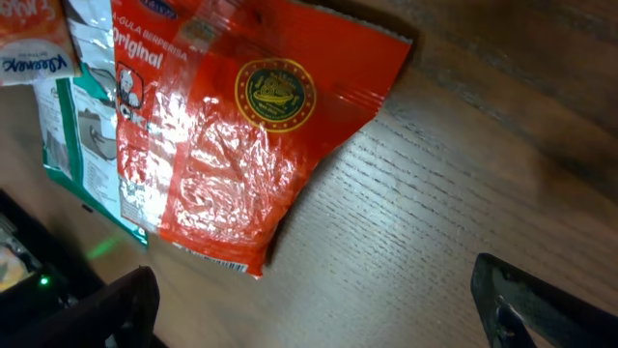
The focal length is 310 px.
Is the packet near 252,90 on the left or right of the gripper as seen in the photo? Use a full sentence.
Relative to the gripper, the packet near 252,90 is on the left.
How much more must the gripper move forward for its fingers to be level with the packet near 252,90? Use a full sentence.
Measured along the approach axis, the fingertips are short of the packet near 252,90 by 1.6 in.
